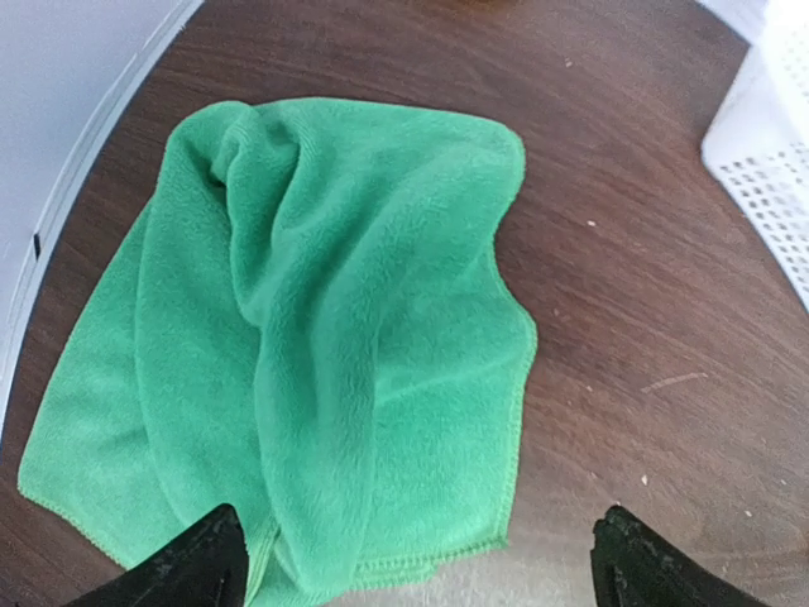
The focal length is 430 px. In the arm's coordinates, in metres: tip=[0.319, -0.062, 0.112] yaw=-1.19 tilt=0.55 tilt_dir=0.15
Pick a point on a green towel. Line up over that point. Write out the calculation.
Green towel: at (301, 347)
Going straight down, the gripper lands at: (390, 455)
Gap right in the image ≈ -0.035 m
Gap up in the image ≈ 0.047 m
Image right, in the arm's axes = (cos(yaw), sin(yaw)) = (cos(-1.19), sin(-1.19)) = (0.372, -0.928)
Image up, in the arm's axes = (-sin(yaw), cos(yaw)) = (0.928, 0.372)
Move = gap right × image right + gap up × image up = -0.035 × (0.372, -0.928) + 0.047 × (0.928, 0.372) = (0.031, 0.050) m
Goal = tip + move = (0.319, -0.062) + (0.031, 0.050) = (0.350, -0.012) m
Length of the move = √(0.031² + 0.050²) = 0.059 m
Lined up to begin with (within 0.02 m)? 0.059 ≥ 0.02, so no
